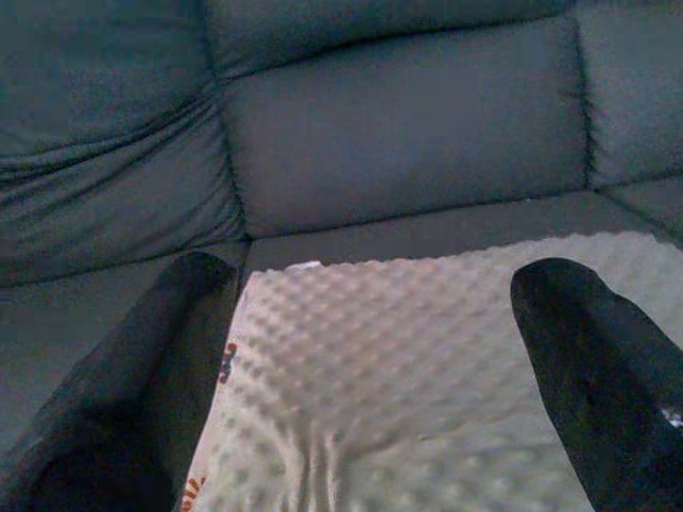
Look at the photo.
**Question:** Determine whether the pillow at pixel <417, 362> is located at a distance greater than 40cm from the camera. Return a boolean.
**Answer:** False

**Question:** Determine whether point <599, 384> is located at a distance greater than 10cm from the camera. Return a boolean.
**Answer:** False

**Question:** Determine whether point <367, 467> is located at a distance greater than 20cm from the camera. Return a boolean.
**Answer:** True

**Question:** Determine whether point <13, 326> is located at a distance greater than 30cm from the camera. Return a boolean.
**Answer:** True

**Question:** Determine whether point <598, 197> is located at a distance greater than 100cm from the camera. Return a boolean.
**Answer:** False

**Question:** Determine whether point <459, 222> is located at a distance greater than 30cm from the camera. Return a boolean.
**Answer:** True

